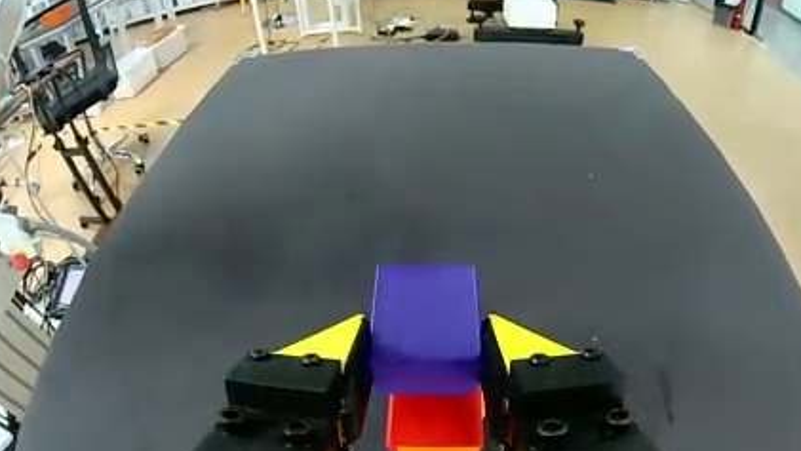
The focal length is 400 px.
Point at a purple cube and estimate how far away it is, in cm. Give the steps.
Pixel: (423, 297)
Edges: (371, 329), (478, 329)
Size in the image = 478 − 371 = 107 px
True size ≈ 2.7 cm
Depth = focal length × true size / size in the image = 400 × 2.7 / 107 = 10.1 cm
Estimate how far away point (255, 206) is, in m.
0.347
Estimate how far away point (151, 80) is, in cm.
234.6
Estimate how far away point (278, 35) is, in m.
2.852
